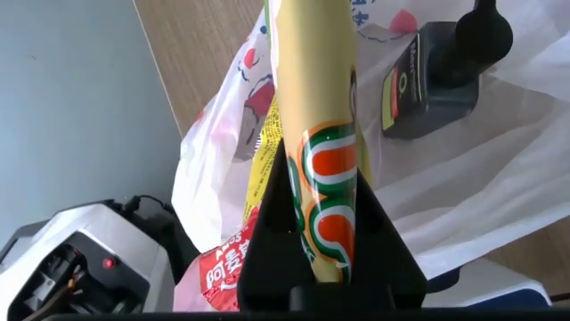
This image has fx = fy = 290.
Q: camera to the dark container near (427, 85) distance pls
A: 192 mm.
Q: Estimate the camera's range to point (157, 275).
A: 797 mm.
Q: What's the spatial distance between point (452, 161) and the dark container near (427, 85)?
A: 124 mm.
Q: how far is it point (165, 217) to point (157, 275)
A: 196 mm.
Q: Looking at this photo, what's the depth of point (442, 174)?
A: 282 mm.
